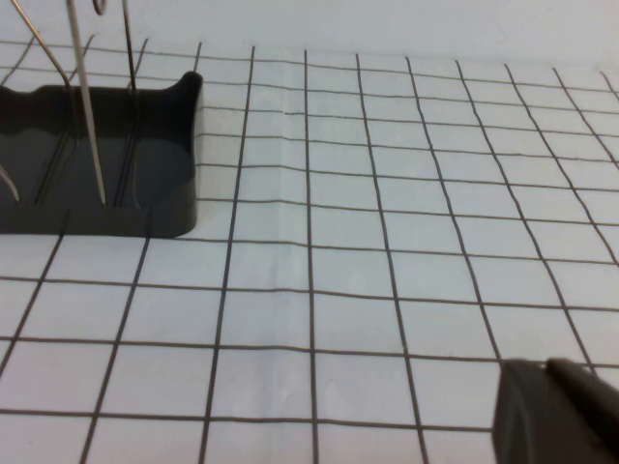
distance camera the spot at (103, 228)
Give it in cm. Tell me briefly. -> Looks like 34.3 centimetres.
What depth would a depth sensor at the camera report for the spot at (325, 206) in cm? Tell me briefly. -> 38.8 centimetres or so.
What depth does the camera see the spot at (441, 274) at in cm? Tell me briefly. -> 35.0 centimetres or so.
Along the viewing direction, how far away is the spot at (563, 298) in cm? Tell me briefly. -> Maybe 34.4 centimetres.
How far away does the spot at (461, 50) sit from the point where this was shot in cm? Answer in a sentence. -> Its depth is about 56.0 centimetres.
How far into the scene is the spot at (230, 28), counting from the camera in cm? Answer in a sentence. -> Its depth is about 53.7 centimetres.
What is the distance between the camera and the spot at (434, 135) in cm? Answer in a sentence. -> It's 46.6 centimetres away.
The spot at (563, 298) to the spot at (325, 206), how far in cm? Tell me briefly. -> Approximately 15.4 centimetres.
